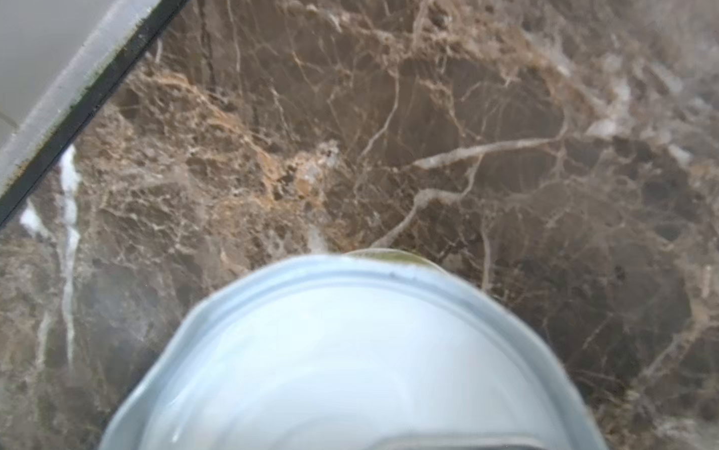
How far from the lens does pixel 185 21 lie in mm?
121

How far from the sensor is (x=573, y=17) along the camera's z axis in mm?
105

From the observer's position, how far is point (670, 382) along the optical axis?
0.096 meters

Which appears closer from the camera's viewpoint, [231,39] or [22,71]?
[231,39]

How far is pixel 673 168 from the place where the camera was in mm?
99

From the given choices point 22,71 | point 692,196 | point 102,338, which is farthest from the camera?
point 22,71

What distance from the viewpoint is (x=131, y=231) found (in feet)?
0.394

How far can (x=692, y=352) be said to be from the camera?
9.6 cm

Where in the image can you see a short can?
[350,403]

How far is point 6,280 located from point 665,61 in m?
0.228

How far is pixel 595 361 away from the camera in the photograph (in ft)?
0.326

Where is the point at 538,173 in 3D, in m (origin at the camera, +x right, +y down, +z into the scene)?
(0.057, -0.015, 0.104)

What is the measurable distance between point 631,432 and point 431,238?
3.28 inches

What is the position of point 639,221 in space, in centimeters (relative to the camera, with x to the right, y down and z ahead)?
(8.8, -0.1, 10.0)

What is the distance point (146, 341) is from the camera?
0.386 ft

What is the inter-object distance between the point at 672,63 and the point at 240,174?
0.143 meters

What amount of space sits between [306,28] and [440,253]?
0.083 meters
